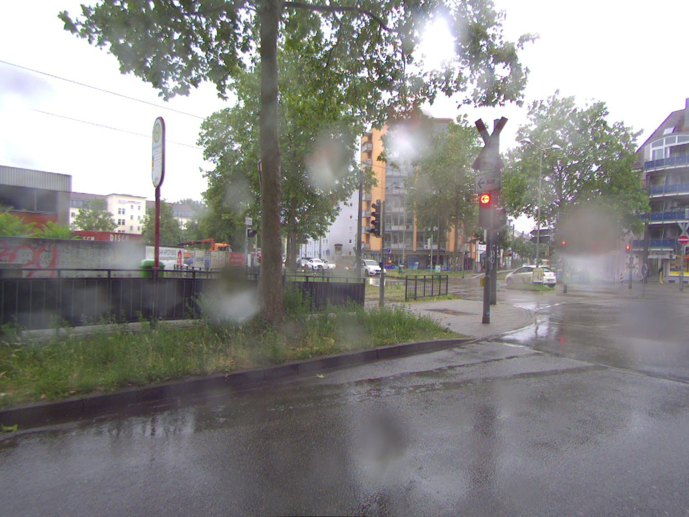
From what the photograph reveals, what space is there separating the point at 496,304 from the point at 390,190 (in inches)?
2147

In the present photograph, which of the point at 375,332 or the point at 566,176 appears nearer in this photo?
the point at 375,332

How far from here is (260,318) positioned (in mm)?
6814

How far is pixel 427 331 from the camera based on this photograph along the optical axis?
805cm

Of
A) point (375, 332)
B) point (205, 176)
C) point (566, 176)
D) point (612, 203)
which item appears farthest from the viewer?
point (566, 176)

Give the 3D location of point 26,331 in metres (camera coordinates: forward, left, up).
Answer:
(5.71, 4.45, -0.99)

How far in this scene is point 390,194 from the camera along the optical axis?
6765 centimetres

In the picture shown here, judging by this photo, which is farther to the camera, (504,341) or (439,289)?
(439,289)

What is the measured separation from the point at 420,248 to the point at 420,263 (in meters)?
2.78

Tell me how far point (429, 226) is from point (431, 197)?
6.47 metres

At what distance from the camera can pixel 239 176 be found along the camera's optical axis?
27.0 metres

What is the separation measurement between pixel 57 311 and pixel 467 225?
906 centimetres

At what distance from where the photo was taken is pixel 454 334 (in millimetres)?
8312

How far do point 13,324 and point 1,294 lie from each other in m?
0.93

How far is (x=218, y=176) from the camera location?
2717cm

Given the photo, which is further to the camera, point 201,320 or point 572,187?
point 572,187

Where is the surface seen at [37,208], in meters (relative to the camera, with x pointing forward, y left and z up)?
(19.32, 14.48, 2.25)

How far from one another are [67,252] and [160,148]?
38.1 ft

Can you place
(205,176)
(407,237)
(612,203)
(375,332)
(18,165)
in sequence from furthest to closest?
(407,237)
(612,203)
(205,176)
(18,165)
(375,332)

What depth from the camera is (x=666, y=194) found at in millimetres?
47257

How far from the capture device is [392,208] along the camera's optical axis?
67.5 meters

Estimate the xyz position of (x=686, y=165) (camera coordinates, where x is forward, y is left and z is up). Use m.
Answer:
(45.99, -35.44, 9.25)

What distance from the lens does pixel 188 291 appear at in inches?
299
